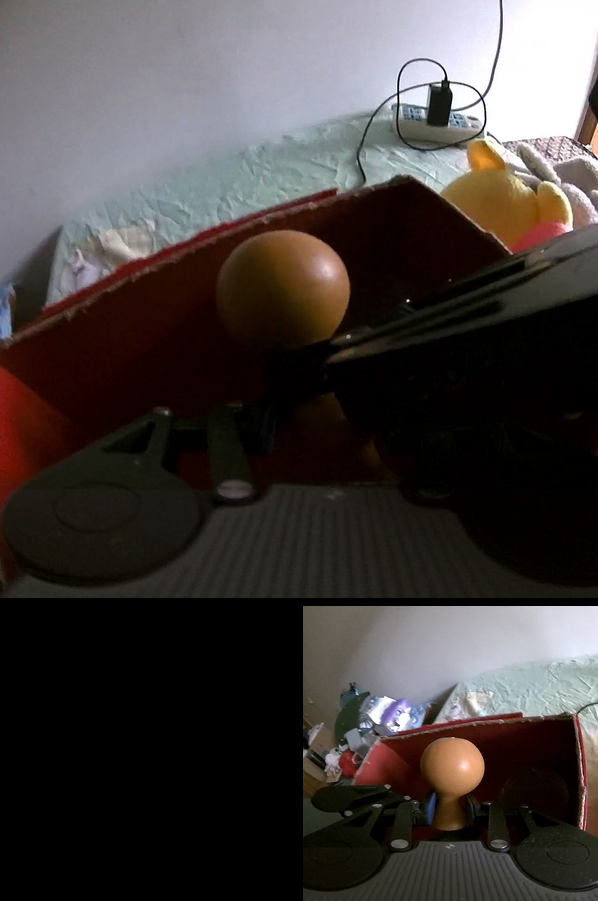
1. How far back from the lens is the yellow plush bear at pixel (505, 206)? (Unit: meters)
approx. 0.212 m
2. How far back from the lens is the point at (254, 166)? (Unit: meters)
approx. 0.479 m
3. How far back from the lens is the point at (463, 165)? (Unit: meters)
approx. 0.454 m
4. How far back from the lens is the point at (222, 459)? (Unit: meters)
approx. 0.072 m
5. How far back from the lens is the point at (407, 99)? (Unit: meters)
approx. 0.571 m
